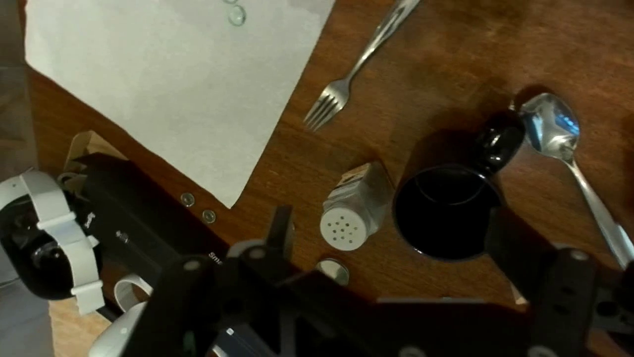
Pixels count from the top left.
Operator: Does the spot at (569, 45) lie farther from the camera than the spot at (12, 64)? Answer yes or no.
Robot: no
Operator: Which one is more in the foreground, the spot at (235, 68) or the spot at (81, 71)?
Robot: the spot at (235, 68)
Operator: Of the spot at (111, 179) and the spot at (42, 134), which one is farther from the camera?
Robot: the spot at (42, 134)
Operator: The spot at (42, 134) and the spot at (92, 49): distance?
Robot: 185 millimeters
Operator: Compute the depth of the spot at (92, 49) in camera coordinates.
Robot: 440 millimeters
